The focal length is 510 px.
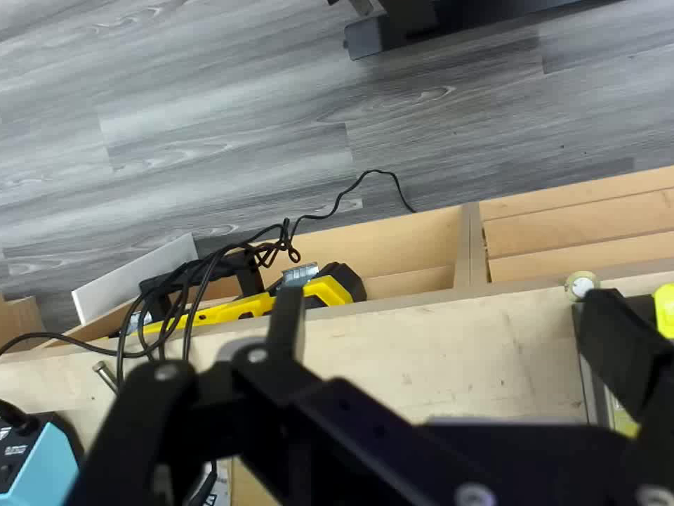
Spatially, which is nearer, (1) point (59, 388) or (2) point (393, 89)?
(1) point (59, 388)

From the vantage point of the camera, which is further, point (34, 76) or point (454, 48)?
point (34, 76)

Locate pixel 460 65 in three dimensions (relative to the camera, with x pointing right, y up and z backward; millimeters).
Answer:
(299, 453, -1242)

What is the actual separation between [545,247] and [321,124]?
25.84 inches

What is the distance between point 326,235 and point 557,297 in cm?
84.7

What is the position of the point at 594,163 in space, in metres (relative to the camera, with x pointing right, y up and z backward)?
(0.616, 0.215, -1.221)

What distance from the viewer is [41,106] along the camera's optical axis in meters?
1.56

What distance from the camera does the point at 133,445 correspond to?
3.45 inches

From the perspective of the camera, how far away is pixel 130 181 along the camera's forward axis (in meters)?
1.53

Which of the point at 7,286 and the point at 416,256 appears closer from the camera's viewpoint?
the point at 416,256

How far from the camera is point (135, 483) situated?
3.14 inches

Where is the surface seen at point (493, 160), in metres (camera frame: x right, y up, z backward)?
(0.389, 0.229, -1.268)

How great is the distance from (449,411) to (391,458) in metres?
0.40

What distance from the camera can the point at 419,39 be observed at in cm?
123.2

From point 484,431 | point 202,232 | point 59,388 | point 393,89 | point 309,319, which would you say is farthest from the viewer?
point 202,232

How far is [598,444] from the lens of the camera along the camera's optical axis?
0.297 feet

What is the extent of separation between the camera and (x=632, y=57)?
45.66 inches

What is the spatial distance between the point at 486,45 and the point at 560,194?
41.0 centimetres

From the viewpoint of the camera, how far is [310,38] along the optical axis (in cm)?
131.3

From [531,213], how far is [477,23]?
19.04 inches

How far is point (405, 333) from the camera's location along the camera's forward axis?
0.45 m

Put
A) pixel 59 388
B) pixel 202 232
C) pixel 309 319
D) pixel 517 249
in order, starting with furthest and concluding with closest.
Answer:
pixel 202 232 → pixel 517 249 → pixel 59 388 → pixel 309 319

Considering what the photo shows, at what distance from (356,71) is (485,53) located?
31.6 cm
